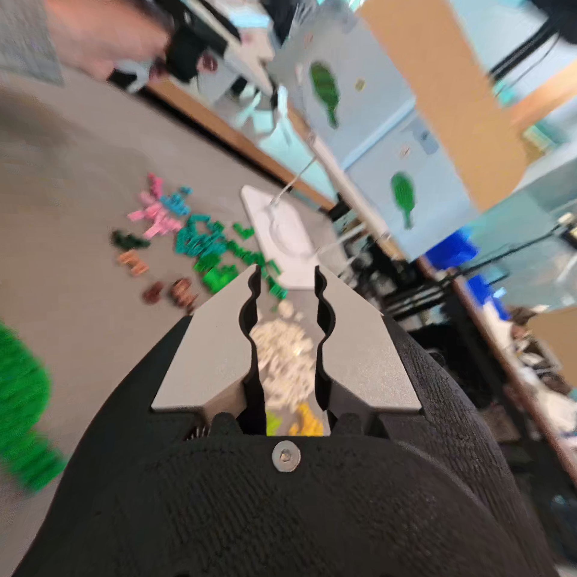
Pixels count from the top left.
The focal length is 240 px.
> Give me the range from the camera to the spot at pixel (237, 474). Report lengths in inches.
1.9in
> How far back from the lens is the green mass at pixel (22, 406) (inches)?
6.0in
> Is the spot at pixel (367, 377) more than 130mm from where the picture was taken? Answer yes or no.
No
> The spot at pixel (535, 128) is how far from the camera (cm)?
295.4cm
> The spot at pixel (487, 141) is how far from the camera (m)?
0.354m
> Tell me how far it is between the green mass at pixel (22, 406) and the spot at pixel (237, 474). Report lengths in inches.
7.6in
